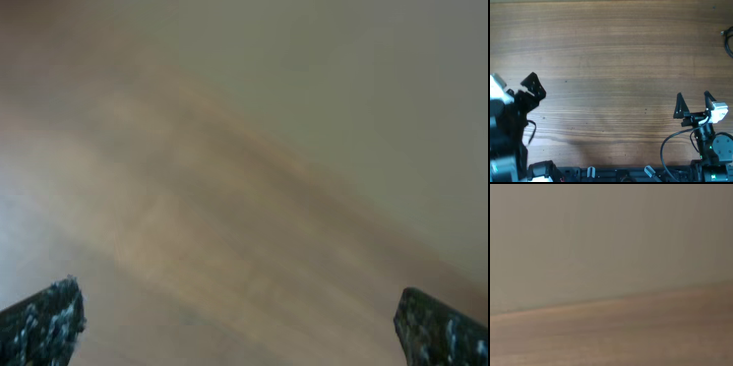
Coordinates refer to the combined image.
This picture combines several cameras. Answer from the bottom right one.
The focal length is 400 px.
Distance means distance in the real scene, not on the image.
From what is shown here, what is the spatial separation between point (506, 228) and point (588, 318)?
18.5cm

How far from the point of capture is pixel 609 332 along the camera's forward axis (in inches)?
20.92

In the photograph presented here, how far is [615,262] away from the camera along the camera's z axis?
0.616 meters

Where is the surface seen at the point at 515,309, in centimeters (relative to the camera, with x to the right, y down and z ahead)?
(-16.1, 5.7, 64.0)

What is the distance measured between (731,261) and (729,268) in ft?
0.037

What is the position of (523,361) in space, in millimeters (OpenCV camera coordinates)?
(-112, 111, 487)

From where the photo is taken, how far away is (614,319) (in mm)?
564

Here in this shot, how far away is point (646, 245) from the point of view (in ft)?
1.996

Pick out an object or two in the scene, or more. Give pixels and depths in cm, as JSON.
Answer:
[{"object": "plain beige wall", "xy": [520, 201], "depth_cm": 57.9}]

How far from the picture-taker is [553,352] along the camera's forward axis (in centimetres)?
50.1

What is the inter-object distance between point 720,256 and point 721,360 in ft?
0.706

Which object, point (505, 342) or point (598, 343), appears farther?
point (505, 342)

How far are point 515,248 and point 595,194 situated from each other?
0.479 ft

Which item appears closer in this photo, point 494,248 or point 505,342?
point 505,342

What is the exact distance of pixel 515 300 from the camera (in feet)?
2.080

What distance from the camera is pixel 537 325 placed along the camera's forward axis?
1.901 ft

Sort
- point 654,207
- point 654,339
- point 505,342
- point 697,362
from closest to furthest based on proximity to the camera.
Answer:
point 697,362, point 654,339, point 505,342, point 654,207

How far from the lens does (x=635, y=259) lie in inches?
24.26
